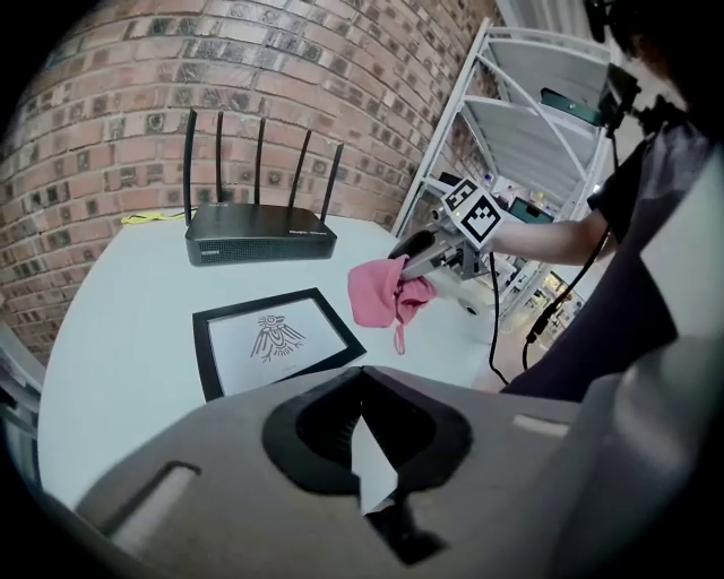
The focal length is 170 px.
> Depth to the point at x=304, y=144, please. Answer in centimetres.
~31.2 cm
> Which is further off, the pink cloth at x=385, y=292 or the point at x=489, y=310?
The point at x=489, y=310
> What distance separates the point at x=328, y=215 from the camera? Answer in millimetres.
~578 mm
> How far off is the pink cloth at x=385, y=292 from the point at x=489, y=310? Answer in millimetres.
~387 mm
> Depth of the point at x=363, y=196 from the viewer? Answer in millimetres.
~618 mm
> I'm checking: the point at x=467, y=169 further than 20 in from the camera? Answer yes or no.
Yes
